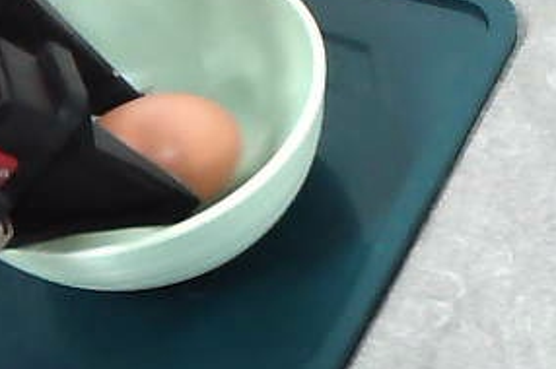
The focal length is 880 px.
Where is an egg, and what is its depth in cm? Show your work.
Position in the image: (185, 133)
Edge pixels: (136, 97), (234, 170)
Apparent span = √((234 − 136)² + (170 − 97)²) = 122 px
Real span ≈ 3.9 cm
Distance from the camera = focal length × real span ÷ apparent span = 880 × 3.9 ÷ 122 = 28.1 cm
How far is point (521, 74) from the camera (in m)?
0.360
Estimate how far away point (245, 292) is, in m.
0.308
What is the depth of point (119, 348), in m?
0.300
